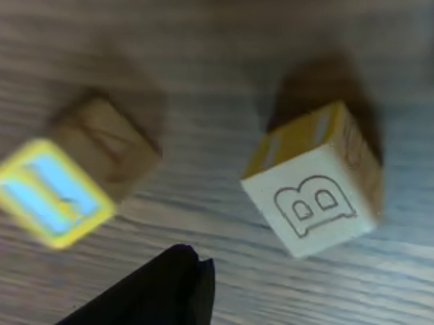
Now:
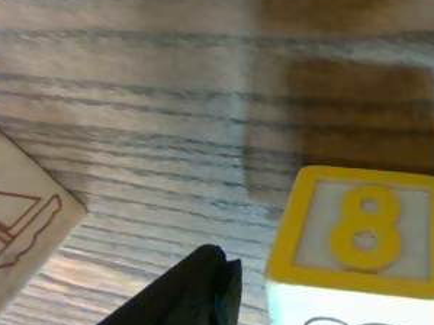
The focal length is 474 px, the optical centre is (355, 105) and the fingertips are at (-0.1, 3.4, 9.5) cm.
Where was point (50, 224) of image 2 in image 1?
[139, 159]
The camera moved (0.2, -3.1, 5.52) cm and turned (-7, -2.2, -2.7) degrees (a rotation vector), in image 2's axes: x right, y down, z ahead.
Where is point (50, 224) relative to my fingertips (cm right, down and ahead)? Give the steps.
Same point in image 1: (139, 159)
Lens distortion: small
With the camera's turn undone = (139, 159) rotated by (7, 2.2, 2.7) degrees = (161, 91)
Parallax in y = 91 - 224 = -133 px
Pixels from centre = 91 - 105 = -14 px
Depth = (focal length × move down - pixels from centre × move ahead) / parallax = (474 × (-3.1) - (-14) × 5.52) / (-133) = (-1469.4 - (-77.28)) / (-133) = -1392.12 / (-133) = 10.5 cm
Right of the camera ≈ -6.9 cm
Down from the camera ≈ 2.7 cm
Offset = (right, down, depth) - fingertips = (-6.9, 2.7, 10.5) - (-0.1, 3.4, 9.5) = (-6.8, -0.7, 1.0) cm
Between the fingers? no
